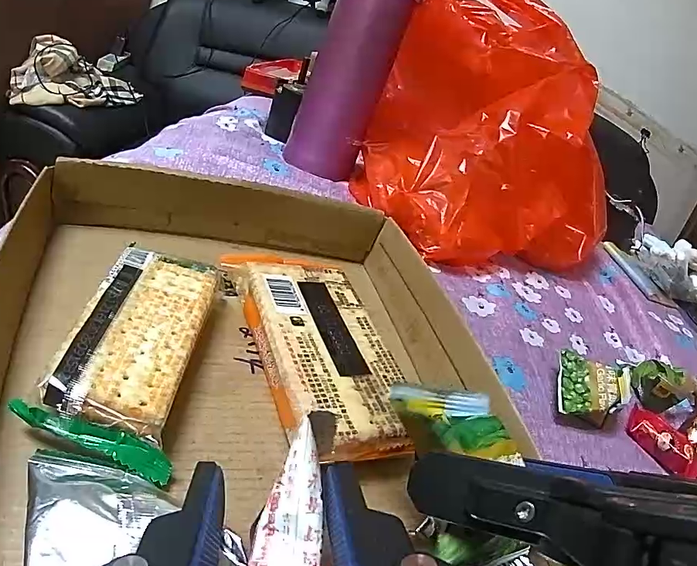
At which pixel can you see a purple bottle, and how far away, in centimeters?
(357,63), 36.1 centimeters

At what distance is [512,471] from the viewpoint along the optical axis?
0.348 feet

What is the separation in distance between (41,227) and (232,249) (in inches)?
4.29

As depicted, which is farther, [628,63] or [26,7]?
[628,63]

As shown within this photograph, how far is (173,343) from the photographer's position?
0.542 feet

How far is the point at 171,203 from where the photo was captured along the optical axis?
0.248 m

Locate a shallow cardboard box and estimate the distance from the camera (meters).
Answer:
(202,194), 0.252 meters

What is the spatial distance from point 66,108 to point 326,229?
1071 millimetres

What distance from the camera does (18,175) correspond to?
103.8 centimetres

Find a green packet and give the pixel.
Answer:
[94,438]

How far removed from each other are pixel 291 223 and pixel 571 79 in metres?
0.268

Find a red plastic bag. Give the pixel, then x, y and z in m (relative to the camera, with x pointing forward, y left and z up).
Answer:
[488,125], at (0.338, -0.108, 0.121)

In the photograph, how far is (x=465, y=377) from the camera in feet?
0.706

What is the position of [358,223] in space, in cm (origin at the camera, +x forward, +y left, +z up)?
(29.2, -0.6, 3.7)

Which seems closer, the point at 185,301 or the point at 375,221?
the point at 185,301

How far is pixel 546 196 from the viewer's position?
35.7 cm

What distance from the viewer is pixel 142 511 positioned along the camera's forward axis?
110 millimetres

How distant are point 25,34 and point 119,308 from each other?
1.272 metres

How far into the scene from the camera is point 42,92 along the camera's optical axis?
3.149 ft

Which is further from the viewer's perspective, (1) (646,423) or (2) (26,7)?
(2) (26,7)

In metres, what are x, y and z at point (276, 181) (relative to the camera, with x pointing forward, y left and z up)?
(0.352, 0.053, 0.077)
